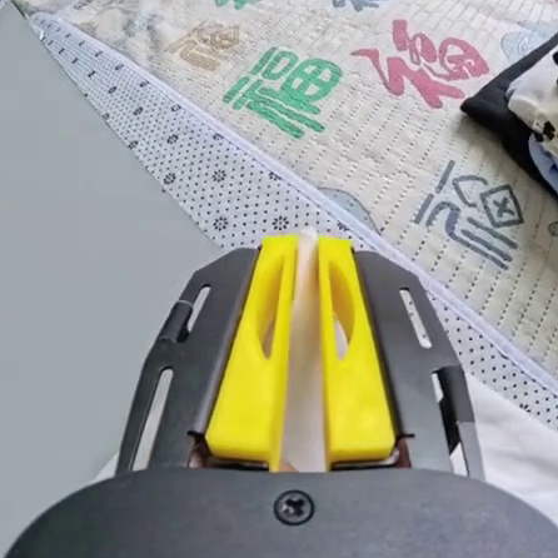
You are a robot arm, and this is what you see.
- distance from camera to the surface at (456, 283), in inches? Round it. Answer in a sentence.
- From where the picture was taken, the surface at (456, 283) is about 10 inches away.
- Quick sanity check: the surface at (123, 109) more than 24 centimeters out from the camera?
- yes
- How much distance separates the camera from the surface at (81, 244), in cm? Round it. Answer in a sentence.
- In camera coordinates, the surface at (81, 244) has a depth of 31 centimeters.
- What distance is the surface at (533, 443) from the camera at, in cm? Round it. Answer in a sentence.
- From the viewpoint of this photo, the surface at (533, 443) is 19 centimeters away.
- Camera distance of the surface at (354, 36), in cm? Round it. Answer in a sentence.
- Relative to the camera, the surface at (354, 36) sits at a depth of 35 centimeters.
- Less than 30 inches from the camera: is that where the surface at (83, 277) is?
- yes
